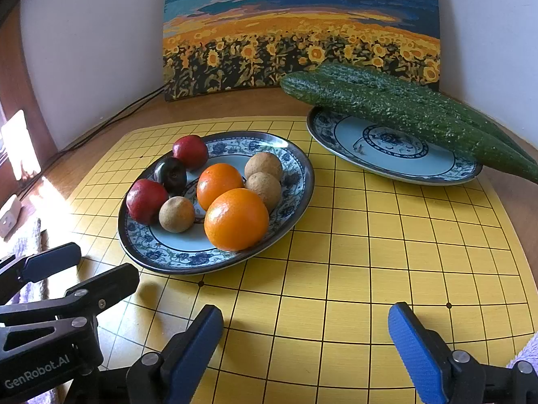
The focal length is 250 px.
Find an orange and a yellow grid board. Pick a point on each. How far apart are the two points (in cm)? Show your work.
Orange: at (237, 219), depth: about 11.8 cm
Yellow grid board: at (306, 383), depth: about 10.0 cm
Offset in the image plane: about 8.2 cm
Depth offset = 11.8 - 10.0 = 1.8 cm
Straight-line distance = sqrt(offset in the image plane^2 + depth offset^2) = sqrt(8.2^2 + 1.8^2) = 8.4 cm
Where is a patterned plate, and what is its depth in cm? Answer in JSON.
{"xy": [392, 153], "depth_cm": 20.4}
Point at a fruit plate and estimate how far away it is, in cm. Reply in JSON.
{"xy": [163, 252], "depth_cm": 13.7}
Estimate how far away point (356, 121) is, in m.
0.242
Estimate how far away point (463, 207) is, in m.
0.170
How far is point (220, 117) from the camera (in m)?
0.277
